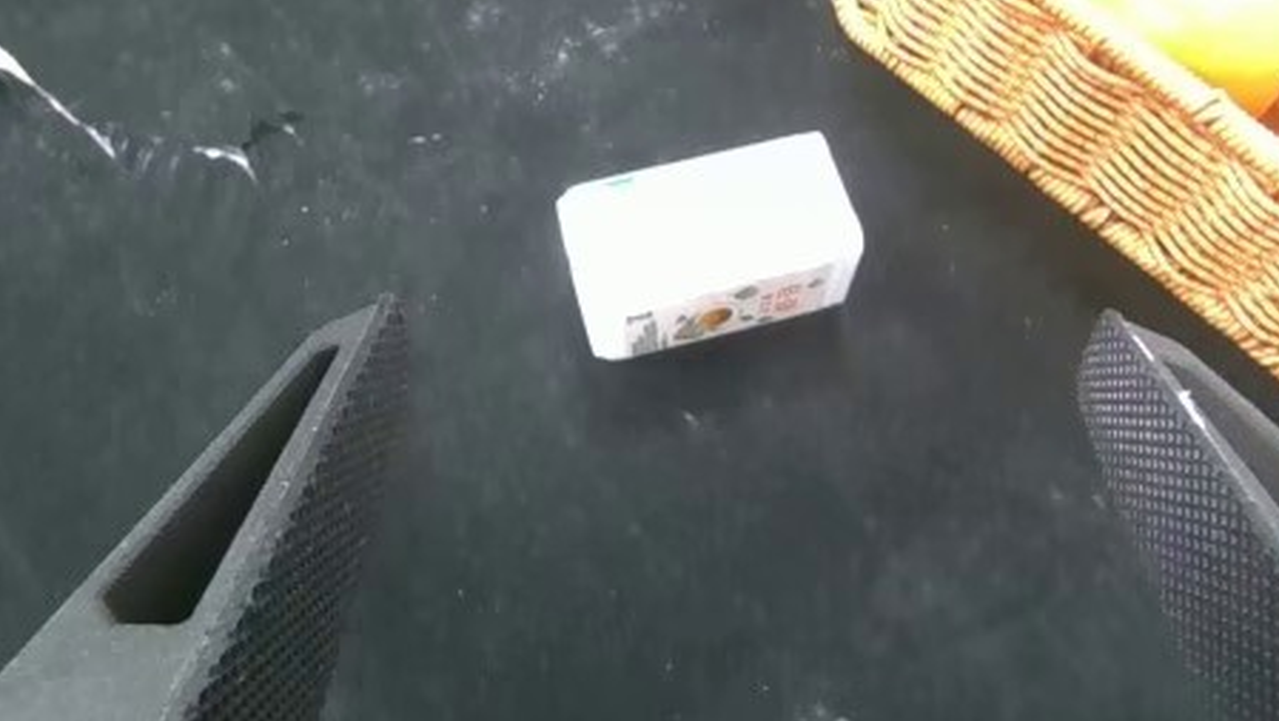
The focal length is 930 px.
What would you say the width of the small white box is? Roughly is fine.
My estimate is 5 centimetres.
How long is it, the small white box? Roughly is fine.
Best guess, 8 centimetres.
